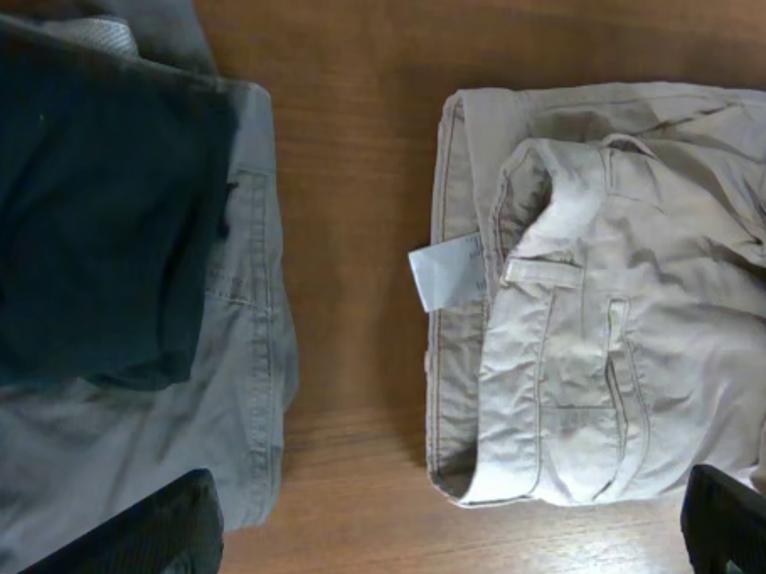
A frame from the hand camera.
Q1. Suppose the picture is rotated 270 degrees counterclockwise. Is the grey garment @ x=37, y=457 then in the bottom or top half?
a) top
b) bottom
A1. a) top

Q2. Which way does the dark garment @ x=74, y=143 travel if it's shoved inward, toward the photo's middle, right or left?
a) left
b) right
A2. b) right

